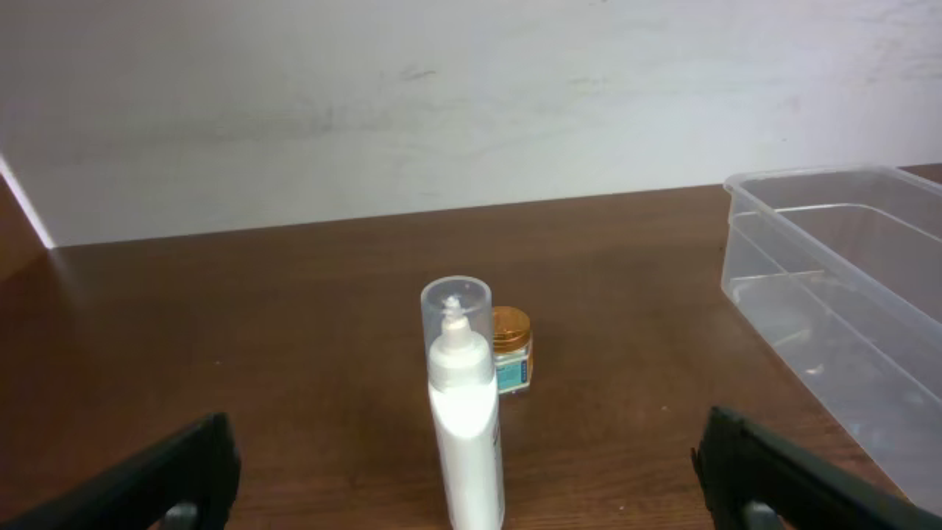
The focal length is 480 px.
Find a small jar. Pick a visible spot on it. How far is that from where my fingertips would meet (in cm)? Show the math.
Where the fingertips would meet: pixel (467, 435), depth: about 9.5 cm
Small jar: pixel (511, 321), depth: about 31.8 cm
Forward = object depth - fingertip depth = 31.8 - 9.5 = 22.3 cm
Right of the fingertips: about 2.7 cm
Down from the fingertips: about 0.3 cm
Straight-line distance = sqrt(forward^2 + right^2 + down^2) = sqrt(22.3^2 + 2.7^2 + 0.3^2) = 22.5 cm
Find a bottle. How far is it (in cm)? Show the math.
Location: (457, 295)
Opposite edges: (432, 406), (498, 401)
Size in the image = sqrt((498 - 432)^2 + (406 - 401)^2) = 66 px
Physical size: about 2.8 cm
Depth = focal length * physical size / size in the image = 480 * 2.8 / 66 = 20.4 cm
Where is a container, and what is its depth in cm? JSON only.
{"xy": [832, 265], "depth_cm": 27.4}
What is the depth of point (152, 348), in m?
0.421
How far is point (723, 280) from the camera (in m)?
0.415
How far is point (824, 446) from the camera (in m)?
0.277
